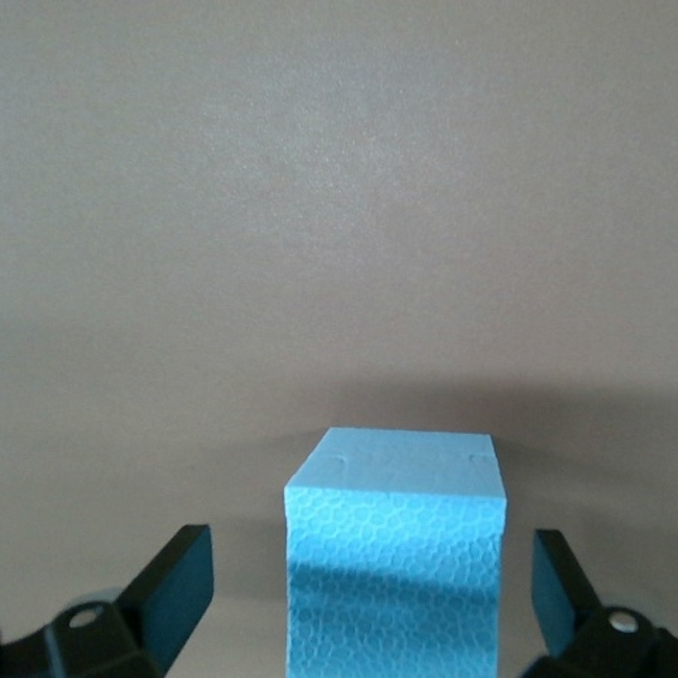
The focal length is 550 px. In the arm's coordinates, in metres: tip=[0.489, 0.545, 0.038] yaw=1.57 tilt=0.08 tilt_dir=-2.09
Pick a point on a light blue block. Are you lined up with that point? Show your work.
Light blue block: at (396, 512)
Where the gripper would land: (377, 540)
Error right in the image: about 0.008 m
Error up in the image: about 0.018 m
Image right, in the arm's axes = (cos(yaw), sin(yaw)) = (cos(1.57), sin(1.57)) = (0.001, 1.000)
Image up, in the arm's axes = (-sin(yaw), cos(yaw)) = (-1.000, 0.001)
Move = error right * image right + error up * image up = 0.008 * (0.001, 1.000) + 0.018 * (-1.000, 0.001) = (-0.018, 0.008) m
Goal = tip + move = (0.489, 0.545) + (-0.018, 0.008) = (0.471, 0.553) m
Distance to move = sqrt((-0.018)^2 + 0.008^2) = 0.01970 m
Lined up (within 0.02 m)? 0.01970 < 0.02, so yes
